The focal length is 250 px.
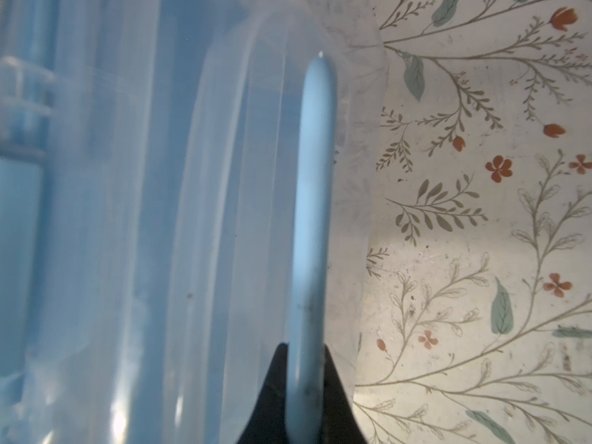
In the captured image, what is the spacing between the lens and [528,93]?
167 mm

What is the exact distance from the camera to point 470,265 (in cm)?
17.3

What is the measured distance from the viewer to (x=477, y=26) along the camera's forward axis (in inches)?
7.07

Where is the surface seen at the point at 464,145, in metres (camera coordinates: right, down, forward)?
(0.124, -0.053, 0.178)

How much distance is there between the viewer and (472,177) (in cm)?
17.5

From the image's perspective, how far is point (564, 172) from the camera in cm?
15.9

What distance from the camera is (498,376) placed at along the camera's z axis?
164mm

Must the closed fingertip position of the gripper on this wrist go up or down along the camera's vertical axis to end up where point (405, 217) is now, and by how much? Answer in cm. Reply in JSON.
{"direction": "up", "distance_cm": 5.2}

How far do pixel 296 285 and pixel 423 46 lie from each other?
0.713ft

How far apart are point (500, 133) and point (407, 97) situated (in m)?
0.070

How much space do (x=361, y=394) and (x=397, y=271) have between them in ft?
0.301

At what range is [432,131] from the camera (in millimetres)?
185

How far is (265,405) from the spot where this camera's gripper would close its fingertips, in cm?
3.7

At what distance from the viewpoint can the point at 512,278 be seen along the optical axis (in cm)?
16.5

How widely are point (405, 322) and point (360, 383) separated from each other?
56 mm

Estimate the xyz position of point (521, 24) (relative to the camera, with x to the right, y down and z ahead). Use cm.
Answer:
(16.3, -13.3, 17.1)

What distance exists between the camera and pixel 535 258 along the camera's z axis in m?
0.161

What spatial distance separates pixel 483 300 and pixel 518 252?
0.039m

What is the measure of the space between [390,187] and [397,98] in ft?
0.221

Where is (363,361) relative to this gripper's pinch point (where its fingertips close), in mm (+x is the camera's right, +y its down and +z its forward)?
(50, 52, 96)

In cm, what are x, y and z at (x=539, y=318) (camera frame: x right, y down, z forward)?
(16.0, 5.9, 15.9)

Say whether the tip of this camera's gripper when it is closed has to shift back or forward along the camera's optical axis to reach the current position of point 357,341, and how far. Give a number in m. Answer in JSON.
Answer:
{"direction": "forward", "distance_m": 0.098}
